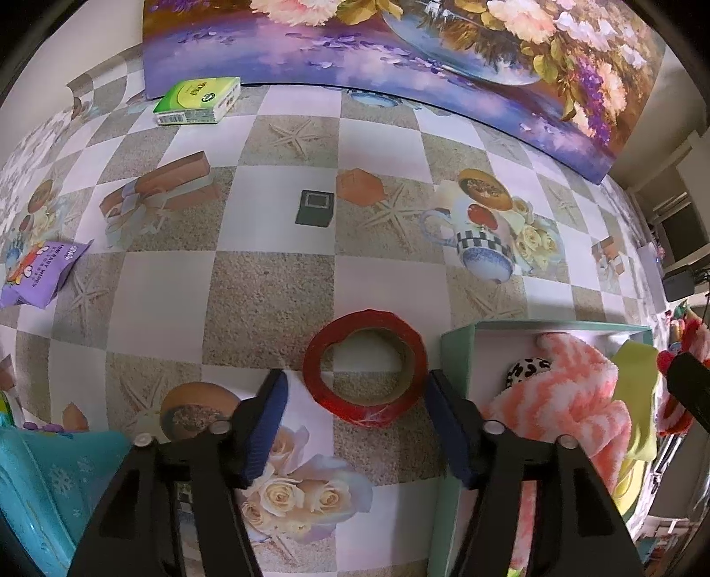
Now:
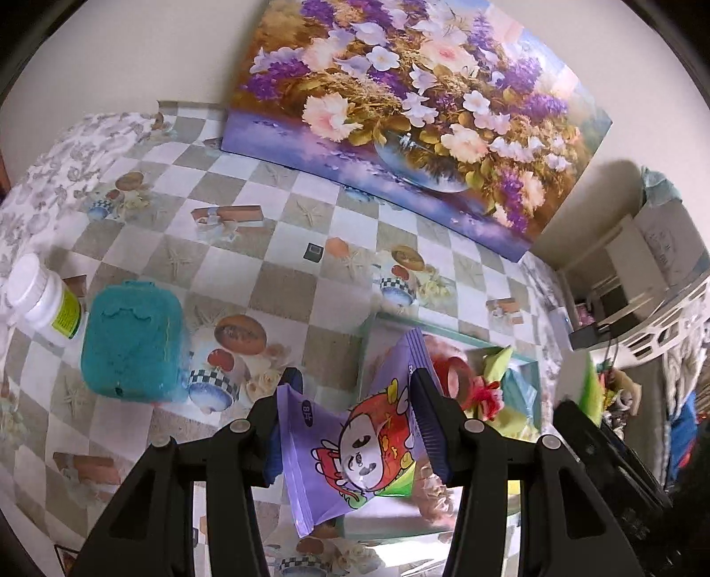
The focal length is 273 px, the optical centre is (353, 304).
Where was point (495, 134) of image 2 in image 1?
[559, 8]
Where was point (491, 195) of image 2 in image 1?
[568, 91]
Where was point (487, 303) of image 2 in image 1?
[593, 250]
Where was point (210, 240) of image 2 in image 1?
[126, 241]
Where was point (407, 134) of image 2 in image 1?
[434, 0]
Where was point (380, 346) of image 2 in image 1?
[479, 378]
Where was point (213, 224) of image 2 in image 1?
[129, 211]
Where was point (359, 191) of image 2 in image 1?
[375, 94]
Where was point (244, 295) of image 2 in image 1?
[191, 338]
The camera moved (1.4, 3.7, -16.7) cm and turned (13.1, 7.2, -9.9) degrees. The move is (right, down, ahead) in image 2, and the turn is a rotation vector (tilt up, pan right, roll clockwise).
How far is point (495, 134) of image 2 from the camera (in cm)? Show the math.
In image 1: (559, 8)
Lens distortion: too large to triangulate
Estimated depth: about 32.3 cm
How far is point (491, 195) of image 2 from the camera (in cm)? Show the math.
In image 1: (568, 91)
Lens distortion: too large to triangulate
Estimated depth: about 40.0 cm
